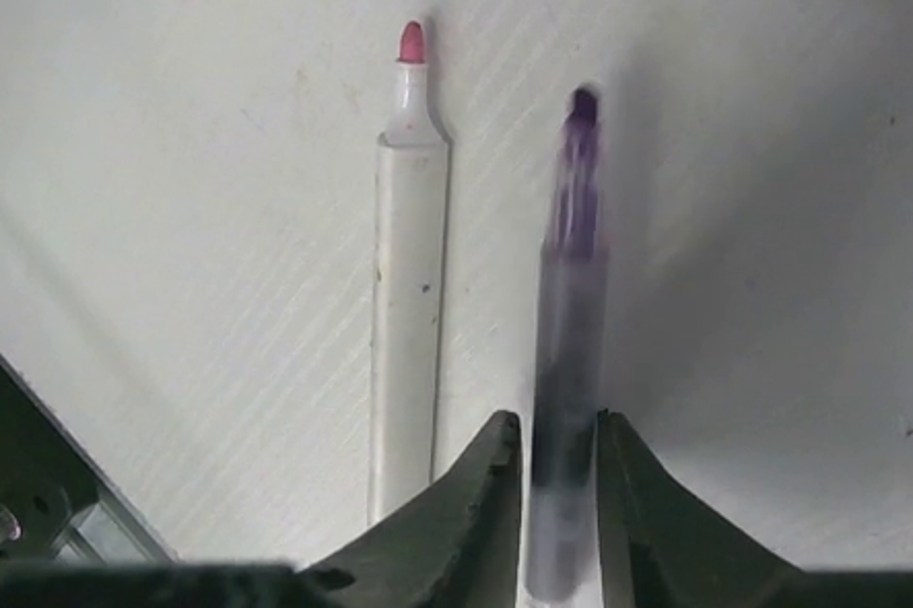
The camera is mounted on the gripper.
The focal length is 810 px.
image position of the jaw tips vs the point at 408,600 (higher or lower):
Higher.
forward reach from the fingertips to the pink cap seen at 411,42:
3.9 centimetres.
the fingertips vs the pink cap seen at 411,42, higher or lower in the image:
Lower.
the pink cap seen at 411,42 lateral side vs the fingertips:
Left.
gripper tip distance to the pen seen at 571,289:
2.9 centimetres.
